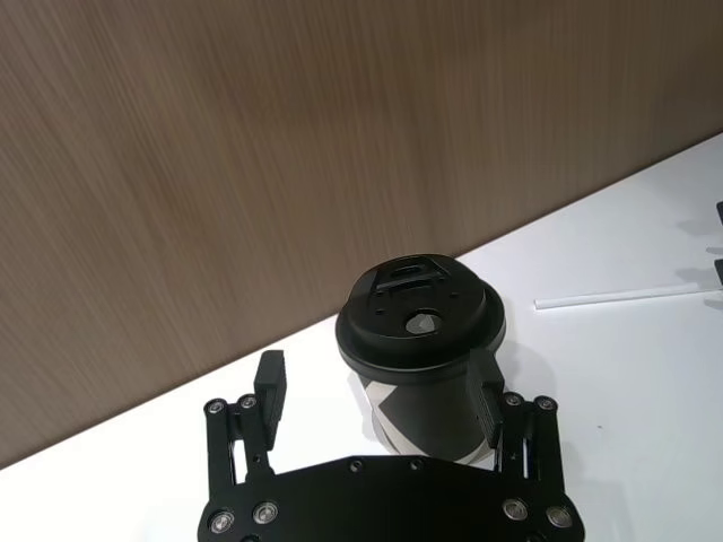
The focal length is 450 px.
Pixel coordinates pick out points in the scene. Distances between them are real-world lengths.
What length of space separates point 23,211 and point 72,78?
92 mm

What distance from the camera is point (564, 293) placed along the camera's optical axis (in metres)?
0.35

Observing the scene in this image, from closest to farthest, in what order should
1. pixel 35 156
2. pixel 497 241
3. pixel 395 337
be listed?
pixel 395 337 → pixel 35 156 → pixel 497 241

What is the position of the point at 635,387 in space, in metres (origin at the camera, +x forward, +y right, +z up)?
(0.262, 0.163, -0.068)

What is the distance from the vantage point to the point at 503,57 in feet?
1.32

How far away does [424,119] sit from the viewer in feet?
1.28

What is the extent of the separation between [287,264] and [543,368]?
219 millimetres

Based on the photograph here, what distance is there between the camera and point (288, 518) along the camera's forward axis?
106 millimetres

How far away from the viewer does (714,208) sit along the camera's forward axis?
0.44 meters

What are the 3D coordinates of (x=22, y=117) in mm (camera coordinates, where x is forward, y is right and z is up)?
(266, -205, 94)

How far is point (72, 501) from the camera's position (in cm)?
29.1

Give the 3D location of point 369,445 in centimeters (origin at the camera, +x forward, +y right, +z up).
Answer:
(29.5, 0.6, -11.4)

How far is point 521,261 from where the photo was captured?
1.312 feet

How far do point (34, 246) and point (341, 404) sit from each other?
0.24m

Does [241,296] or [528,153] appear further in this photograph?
[528,153]

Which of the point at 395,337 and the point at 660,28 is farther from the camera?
the point at 660,28

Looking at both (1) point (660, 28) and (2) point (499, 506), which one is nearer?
(2) point (499, 506)

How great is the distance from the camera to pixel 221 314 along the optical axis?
1.233ft

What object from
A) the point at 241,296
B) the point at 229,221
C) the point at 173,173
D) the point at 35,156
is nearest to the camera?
the point at 35,156

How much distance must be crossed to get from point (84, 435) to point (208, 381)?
10.1 cm

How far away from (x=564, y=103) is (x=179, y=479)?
0.48 meters

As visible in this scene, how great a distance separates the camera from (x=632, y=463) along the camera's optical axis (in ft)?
0.73

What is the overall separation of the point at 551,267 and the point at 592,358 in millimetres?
113
